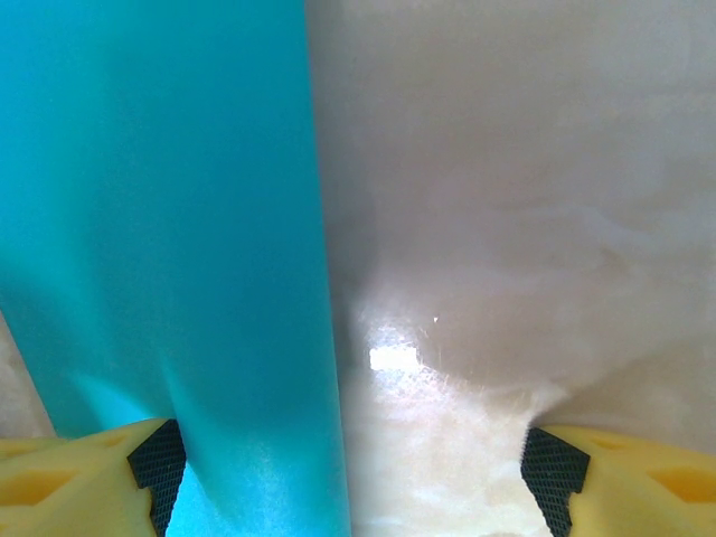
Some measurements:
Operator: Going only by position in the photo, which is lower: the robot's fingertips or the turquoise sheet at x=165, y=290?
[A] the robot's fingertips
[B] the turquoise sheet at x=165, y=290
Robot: [A] the robot's fingertips
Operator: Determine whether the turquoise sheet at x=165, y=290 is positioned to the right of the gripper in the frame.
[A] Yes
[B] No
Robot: [B] No
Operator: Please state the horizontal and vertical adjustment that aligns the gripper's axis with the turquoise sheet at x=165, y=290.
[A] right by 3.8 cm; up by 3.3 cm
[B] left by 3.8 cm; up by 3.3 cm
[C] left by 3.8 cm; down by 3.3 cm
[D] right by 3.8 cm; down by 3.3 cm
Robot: [B] left by 3.8 cm; up by 3.3 cm
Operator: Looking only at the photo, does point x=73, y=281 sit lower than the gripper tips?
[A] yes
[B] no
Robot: [B] no
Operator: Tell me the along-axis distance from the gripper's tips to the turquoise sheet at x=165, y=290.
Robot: 0.6 cm
